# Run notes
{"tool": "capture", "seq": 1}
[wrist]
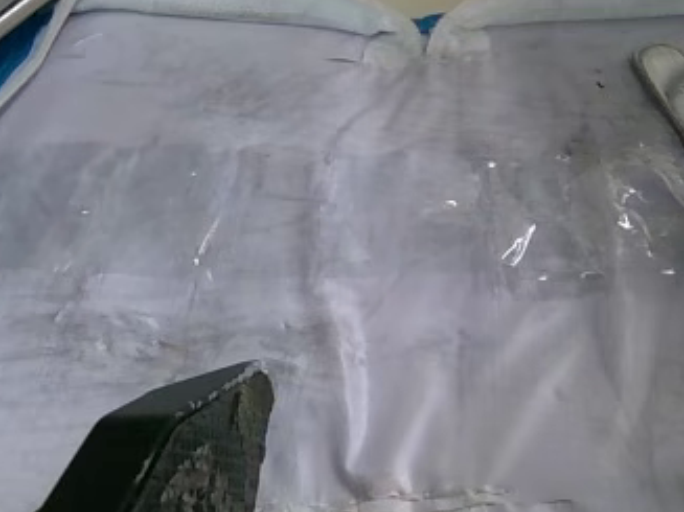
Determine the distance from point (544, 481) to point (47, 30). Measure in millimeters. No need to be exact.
Straight line: 149 millimeters.

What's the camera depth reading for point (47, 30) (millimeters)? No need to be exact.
That's 190 millimeters.

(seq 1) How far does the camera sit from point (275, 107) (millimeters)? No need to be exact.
The depth is 153 millimeters.

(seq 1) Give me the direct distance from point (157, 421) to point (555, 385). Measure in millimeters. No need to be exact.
Somewhere around 47 millimeters.

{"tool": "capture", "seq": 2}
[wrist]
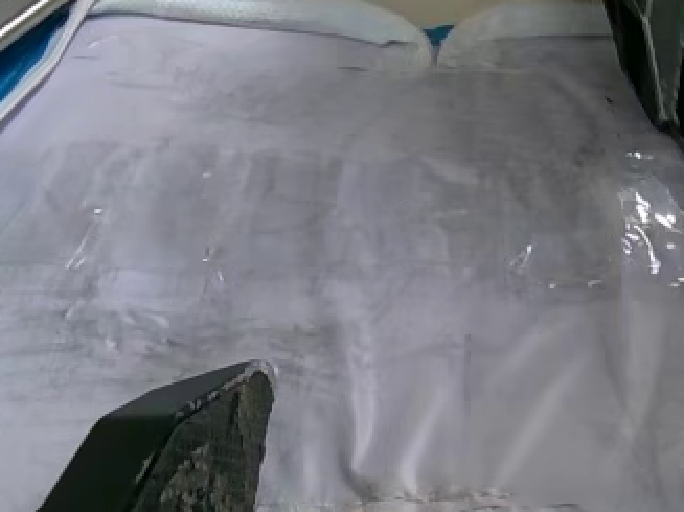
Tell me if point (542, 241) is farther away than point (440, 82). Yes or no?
no

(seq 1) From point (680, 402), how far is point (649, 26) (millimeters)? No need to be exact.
~102 millimeters

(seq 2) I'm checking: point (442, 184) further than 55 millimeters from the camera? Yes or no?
yes

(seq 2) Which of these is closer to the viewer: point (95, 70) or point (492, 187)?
It looks like point (492, 187) is nearer.

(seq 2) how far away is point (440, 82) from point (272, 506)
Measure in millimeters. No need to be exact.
My estimate is 92 millimeters.

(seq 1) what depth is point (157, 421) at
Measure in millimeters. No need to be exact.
Depth: 82 millimeters.

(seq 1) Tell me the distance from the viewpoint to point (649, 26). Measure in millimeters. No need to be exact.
Point (649, 26) sits about 169 millimeters away.

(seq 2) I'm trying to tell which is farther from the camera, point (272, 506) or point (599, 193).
The more distant is point (599, 193).

